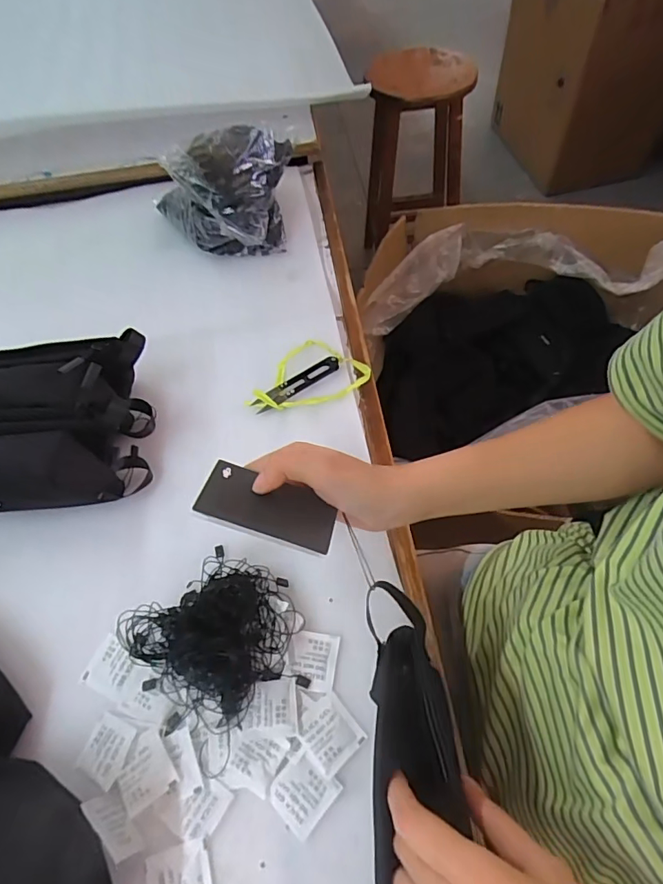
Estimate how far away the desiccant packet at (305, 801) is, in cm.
34.1
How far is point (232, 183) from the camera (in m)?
0.566
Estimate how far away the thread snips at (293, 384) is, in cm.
52.7
